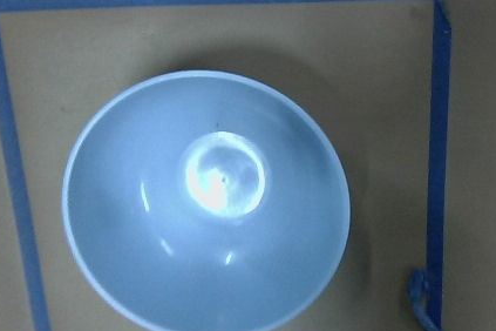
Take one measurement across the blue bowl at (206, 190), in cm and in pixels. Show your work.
Real size ≈ 13.8 cm
Edge pixels: (62, 206), (348, 206)
Size in pixels = 348 - 62 = 286 px
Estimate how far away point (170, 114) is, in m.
0.281
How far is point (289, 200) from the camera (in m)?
0.303
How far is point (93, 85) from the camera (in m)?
0.294
